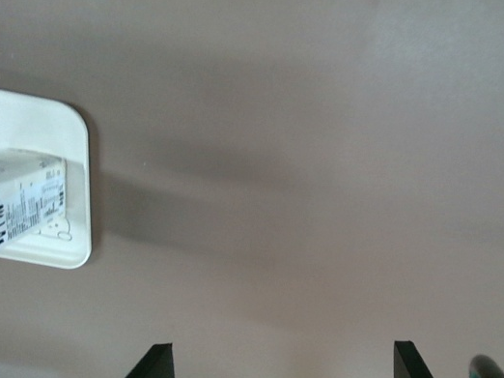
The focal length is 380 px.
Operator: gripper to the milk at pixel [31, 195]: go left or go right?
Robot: Left
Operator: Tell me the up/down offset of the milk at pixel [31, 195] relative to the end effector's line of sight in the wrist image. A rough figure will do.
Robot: Up: 5cm
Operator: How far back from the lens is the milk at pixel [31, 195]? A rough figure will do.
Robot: 40cm
